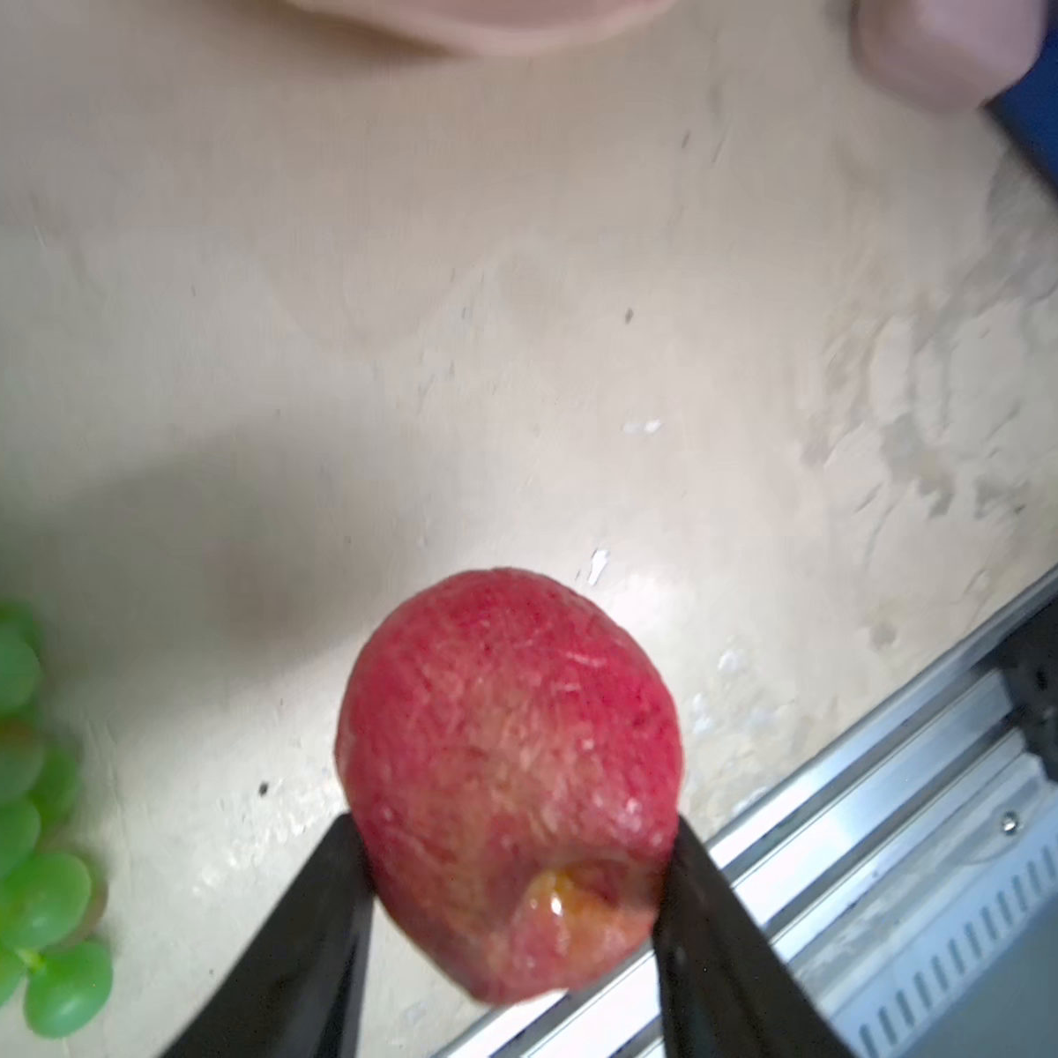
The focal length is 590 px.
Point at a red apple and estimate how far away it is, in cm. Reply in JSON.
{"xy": [508, 743], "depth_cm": 7.8}
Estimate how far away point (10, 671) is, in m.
0.135
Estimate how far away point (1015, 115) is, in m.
0.254
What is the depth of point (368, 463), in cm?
18.8
